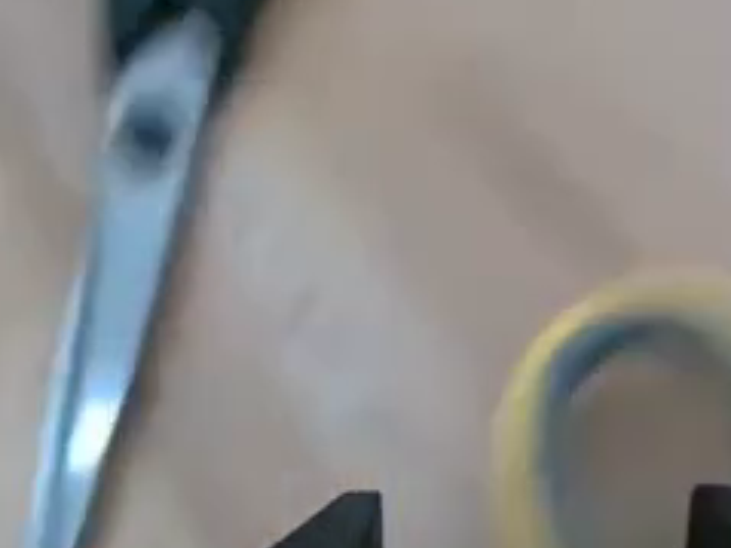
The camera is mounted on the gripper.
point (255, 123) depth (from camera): 174 millimeters
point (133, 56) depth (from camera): 181 millimeters
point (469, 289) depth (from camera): 150 millimeters
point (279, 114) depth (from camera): 175 millimeters
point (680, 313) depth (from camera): 130 millimeters
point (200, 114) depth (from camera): 174 millimeters
